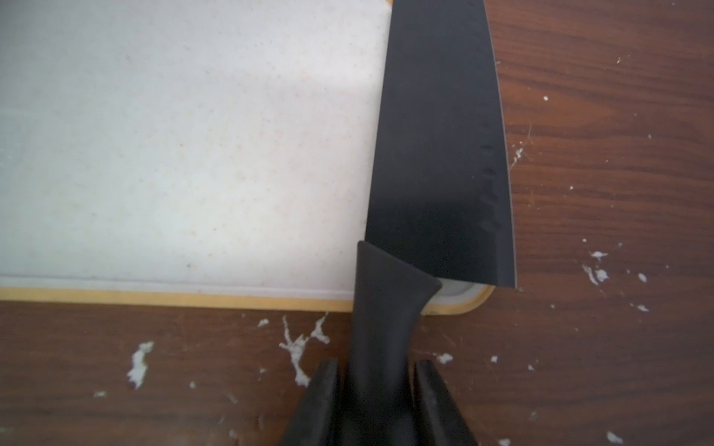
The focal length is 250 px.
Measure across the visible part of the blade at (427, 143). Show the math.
Real size ~ 7.1 cm
Opposite edges: (376, 143), (504, 143)
Size in the image = 504 - 376 = 128 px
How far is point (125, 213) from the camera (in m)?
0.107
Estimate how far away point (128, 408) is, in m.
0.090
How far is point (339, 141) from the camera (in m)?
0.129
